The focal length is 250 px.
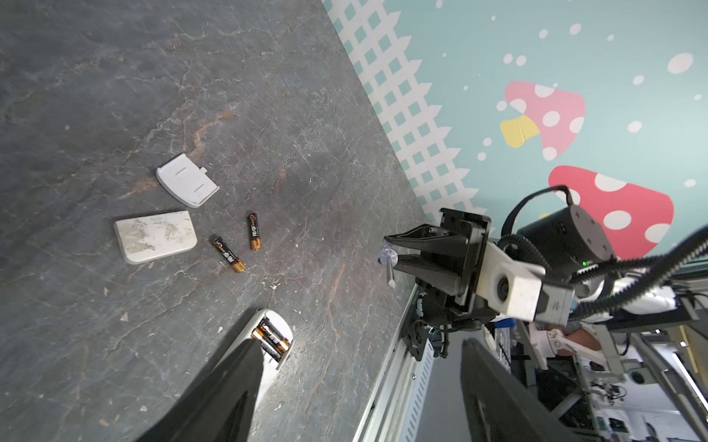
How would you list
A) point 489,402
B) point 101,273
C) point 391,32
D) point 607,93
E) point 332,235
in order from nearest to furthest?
point 489,402 → point 101,273 → point 332,235 → point 607,93 → point 391,32

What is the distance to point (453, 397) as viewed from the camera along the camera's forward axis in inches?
21.39

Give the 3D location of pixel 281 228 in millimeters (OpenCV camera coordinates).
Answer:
(-106, 19, 343)

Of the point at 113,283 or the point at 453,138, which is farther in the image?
the point at 453,138

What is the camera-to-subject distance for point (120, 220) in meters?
0.209

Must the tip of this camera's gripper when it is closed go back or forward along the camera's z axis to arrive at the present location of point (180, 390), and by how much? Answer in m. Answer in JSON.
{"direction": "forward", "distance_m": 0.119}

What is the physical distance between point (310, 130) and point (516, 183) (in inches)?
21.51

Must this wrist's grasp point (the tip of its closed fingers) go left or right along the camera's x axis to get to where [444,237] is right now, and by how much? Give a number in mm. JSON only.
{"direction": "right", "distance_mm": 85}

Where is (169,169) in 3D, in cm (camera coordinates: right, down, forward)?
(-19.6, -4.2, 25.5)

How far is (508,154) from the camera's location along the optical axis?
636 millimetres

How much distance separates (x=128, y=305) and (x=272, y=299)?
0.132 m

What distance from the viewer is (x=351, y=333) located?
37.9 cm

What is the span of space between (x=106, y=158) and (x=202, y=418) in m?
0.265

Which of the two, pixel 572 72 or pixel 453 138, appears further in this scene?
pixel 453 138

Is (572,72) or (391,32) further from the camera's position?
(391,32)

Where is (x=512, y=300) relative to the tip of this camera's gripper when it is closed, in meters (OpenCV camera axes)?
(0.113, 0.009, 0.086)

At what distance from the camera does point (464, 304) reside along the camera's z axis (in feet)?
0.857

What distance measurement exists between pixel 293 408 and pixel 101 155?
11.97 inches

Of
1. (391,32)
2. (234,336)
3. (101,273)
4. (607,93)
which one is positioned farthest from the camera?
(391,32)

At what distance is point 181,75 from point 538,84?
0.684 meters

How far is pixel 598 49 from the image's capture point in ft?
1.628

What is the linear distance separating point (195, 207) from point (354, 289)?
26.0 centimetres

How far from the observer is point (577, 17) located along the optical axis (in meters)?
0.493

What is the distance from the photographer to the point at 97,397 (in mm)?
179

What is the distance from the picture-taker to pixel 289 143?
40.5 cm

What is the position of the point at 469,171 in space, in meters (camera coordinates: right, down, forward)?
(0.311, -0.111, 0.694)

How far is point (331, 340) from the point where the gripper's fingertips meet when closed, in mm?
281
